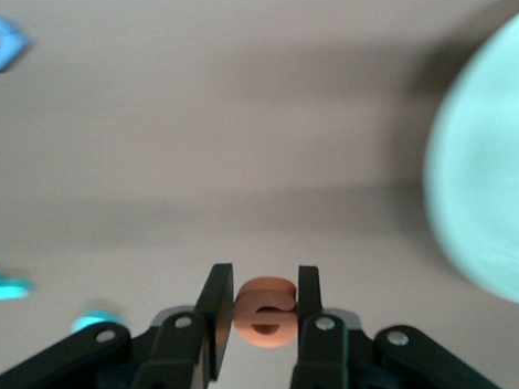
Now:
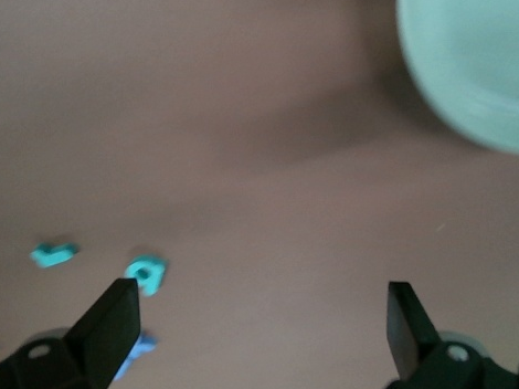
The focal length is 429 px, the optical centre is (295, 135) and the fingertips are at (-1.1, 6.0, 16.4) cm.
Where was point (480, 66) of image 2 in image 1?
[496, 209]
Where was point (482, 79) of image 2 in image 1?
[493, 219]
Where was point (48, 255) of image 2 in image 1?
out of view
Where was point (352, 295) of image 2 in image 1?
out of view
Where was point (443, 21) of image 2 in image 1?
[471, 157]
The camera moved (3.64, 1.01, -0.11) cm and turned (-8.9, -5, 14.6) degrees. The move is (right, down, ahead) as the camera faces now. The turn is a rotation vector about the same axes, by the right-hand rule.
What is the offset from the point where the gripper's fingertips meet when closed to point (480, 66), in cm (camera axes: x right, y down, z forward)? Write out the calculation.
Same point in image 1: (496, 209)
Lens distortion: small
With the camera's turn undone = (496, 209) rotated by (8.9, 5, -14.6) degrees = (546, 84)
Shift in x = 546 − 480 = 66 px
Pixels from centre = 546 − 295 = 251 px
Depth = (focal length × move right − pixels from centre × move ahead) / shift = (429 × 3.64 − 251 × (-0.11)) / 66 = (1561.56 − (-27.61)) / 66 = 1589.17 / 66 = 24.1 cm
Right of the camera = (x − centre x) × depth / focal length = (480 − 295) × 24.1 / 429 = 10.4 cm
Down from the camera = (y − centre y) × depth / focal length = (66 − 135) × 24.1 / 429 = -3.9 cm
From the fingertips = (right, down, depth) − fingertips = (10.4, -3.9, 24.1) − (-1.1, 6.0, 16.4) = (11.5, -9.9, 7.7) cm
Would closing now pinch that exact spot? no
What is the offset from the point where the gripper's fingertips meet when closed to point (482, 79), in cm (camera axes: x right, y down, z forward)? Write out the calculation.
Same point in image 1: (493, 219)
Lens distortion: small
With the camera's turn undone = (493, 219) rotated by (8.9, 5, -14.6) degrees = (545, 95)
Shift in x = 545 − 482 = 63 px
Pixels from centre = 545 − 295 = 250 px
Depth = (focal length × move right − pixels from centre × move ahead) / shift = (429 × 3.64 − 250 × (-0.11)) / 63 = (1561.56 − (-27.5)) / 63 = 1589.06 / 63 = 25.2 cm
Right of the camera = (x − centre x) × depth / focal length = (482 − 295) × 25.2 / 429 = 11.0 cm
Down from the camera = (y − centre y) × depth / focal length = (79 − 135) × 25.2 / 429 = -3.3 cm
From the fingertips = (right, down, depth) − fingertips = (11.0, -3.3, 25.2) − (-1.1, 6.0, 16.4) = (12.1, -9.3, 8.8) cm
Would closing now pinch that exact spot? no
